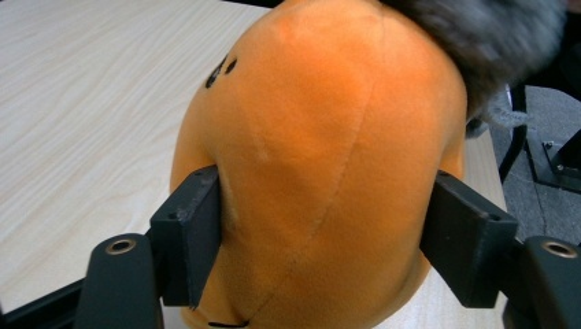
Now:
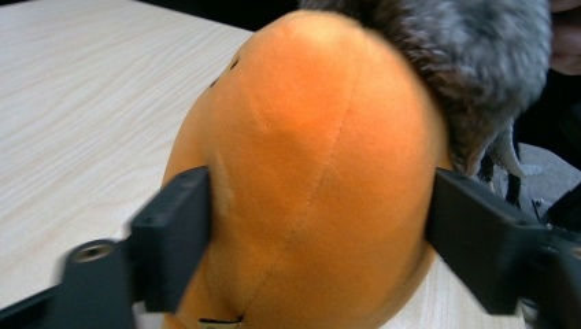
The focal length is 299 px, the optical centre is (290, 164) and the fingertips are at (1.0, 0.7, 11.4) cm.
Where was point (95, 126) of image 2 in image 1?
[95, 122]
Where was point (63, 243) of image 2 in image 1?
[84, 236]
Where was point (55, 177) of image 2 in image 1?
[66, 176]
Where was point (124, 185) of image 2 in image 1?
[131, 177]
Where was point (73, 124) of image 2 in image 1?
[74, 122]
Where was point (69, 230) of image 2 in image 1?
[87, 224]
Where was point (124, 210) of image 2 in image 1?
[134, 200]
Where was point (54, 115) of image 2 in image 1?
[54, 116]
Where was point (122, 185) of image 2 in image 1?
[129, 177]
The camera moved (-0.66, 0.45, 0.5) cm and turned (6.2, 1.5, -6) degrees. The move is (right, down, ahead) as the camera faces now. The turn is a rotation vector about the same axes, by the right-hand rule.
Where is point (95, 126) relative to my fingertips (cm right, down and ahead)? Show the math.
Match in image 1: (95, 122)
Lens distortion: small
Corrected for the turn = (95, 122) rotated by (-6.2, -1.5, 6) degrees = (90, 134)
Shift in y = 134 − 126 = 8 px, too small to triangulate
Depth ≈ 23.4 cm
Right of the camera ≈ -15.5 cm
Down from the camera ≈ -3.0 cm
Offset = (right, down, depth) − fingertips = (-15.5, -3.0, 23.4) − (1.0, 0.7, 11.4) = (-16.5, -3.7, 12.0) cm
Is that point where the fingertips would close? no
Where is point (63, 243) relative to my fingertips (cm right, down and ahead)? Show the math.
Match in image 1: (84, 236)
Lens distortion: small
Corrected for the turn = (84, 236) rotated by (-6.2, -1.5, 6) degrees = (57, 249)
Shift in x = 57 − 63 = -6 px, too small to triangulate
Depth ≈ 16.0 cm
Right of the camera ≈ -12.3 cm
Down from the camera ≈ 4.3 cm
Offset = (right, down, depth) − fingertips = (-12.3, 4.3, 16.0) − (1.0, 0.7, 11.4) = (-13.3, 3.6, 4.6) cm
Is that point where the fingertips would close? no
